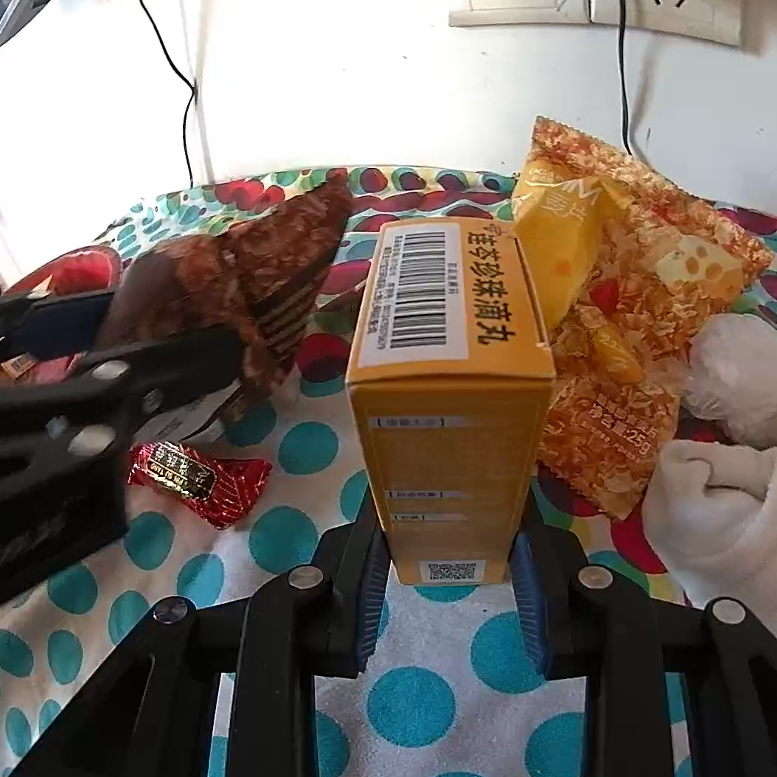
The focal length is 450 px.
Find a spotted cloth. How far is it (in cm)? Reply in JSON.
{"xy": [413, 694], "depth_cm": 10.3}
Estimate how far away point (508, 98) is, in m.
0.241
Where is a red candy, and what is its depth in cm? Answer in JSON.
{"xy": [197, 477], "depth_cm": 14.0}
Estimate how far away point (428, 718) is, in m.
0.097
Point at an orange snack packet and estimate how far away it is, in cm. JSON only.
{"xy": [625, 318], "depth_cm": 15.2}
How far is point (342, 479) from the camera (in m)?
0.154
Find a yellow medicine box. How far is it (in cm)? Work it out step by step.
Position in the image: (449, 385)
Edges: (346, 381), (542, 421)
Size in pixels = √((542 − 346)² + (421 − 381)²) = 200 px
True size ≈ 2.9 cm
Distance = focal length × true size / size in pixels = 450 × 2.9 / 200 = 6.5 cm
